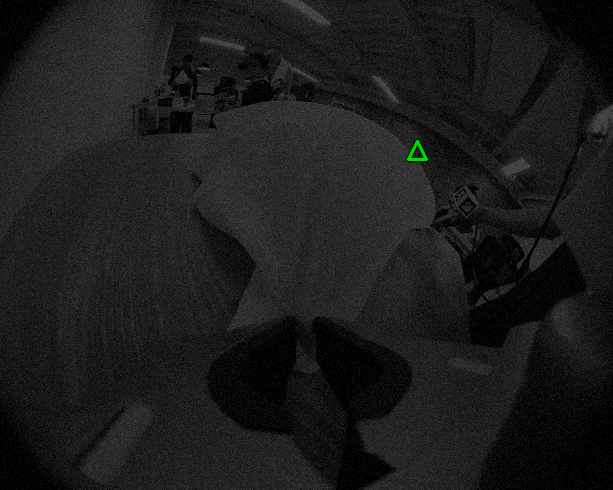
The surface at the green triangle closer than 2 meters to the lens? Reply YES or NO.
NO

